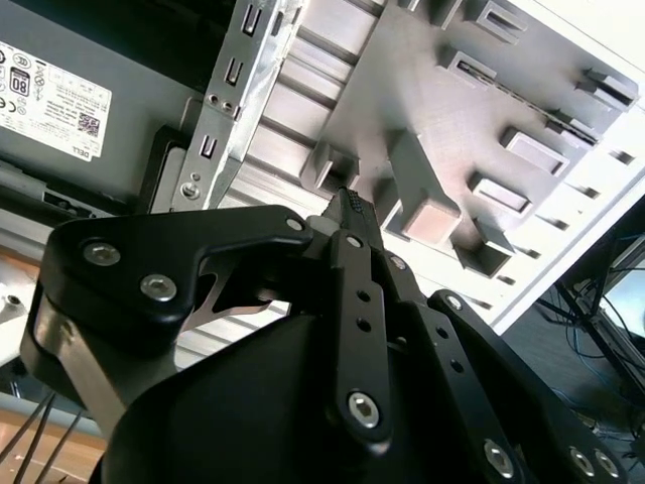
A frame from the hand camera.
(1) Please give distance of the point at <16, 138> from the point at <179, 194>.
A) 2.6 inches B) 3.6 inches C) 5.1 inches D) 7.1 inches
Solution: B
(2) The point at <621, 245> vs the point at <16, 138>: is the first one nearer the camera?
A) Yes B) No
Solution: B
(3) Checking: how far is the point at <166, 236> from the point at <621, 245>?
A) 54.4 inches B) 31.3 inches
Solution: A
